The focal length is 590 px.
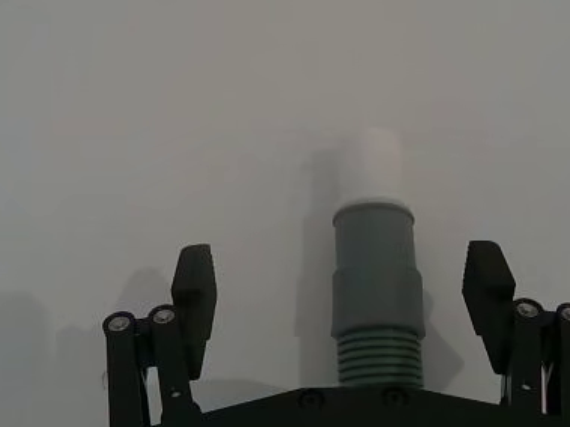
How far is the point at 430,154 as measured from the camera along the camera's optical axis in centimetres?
20.7

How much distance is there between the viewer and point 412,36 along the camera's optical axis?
0.23 m

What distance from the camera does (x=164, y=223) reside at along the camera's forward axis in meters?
0.22

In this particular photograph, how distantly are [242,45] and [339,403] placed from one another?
0.16m

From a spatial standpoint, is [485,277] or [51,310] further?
[51,310]

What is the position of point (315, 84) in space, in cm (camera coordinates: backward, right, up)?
(-22.6, 1.2, 5.0)

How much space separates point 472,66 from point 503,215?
2.46 inches

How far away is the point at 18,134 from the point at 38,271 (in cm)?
6.2

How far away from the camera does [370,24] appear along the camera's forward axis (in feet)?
0.76

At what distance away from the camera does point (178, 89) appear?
23.5 centimetres

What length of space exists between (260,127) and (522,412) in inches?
5.53

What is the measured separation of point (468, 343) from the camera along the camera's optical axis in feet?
0.60

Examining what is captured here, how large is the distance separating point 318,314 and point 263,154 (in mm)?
62

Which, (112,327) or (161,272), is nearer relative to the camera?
(112,327)

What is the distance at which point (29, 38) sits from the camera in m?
0.27

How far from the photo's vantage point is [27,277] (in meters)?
0.22

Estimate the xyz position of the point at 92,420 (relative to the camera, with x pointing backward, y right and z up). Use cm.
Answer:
(-19.9, -6.2, -6.7)

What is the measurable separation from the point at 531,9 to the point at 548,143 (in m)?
0.06

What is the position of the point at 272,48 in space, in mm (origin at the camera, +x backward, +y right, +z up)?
(-235, -5, 66)

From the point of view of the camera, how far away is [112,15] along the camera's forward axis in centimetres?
26.1
